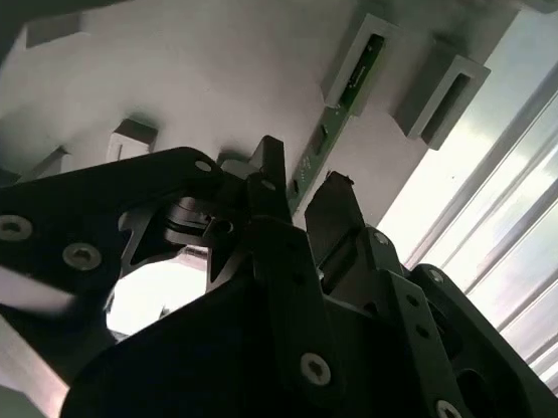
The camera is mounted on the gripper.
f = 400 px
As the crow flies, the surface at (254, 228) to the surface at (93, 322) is 4 centimetres.
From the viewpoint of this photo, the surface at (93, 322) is 7 centimetres away.
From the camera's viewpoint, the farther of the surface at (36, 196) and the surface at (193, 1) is the surface at (193, 1).
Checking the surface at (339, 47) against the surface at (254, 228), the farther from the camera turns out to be the surface at (339, 47).
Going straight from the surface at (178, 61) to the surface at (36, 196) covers 11 centimetres.
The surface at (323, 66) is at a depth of 17 centimetres.
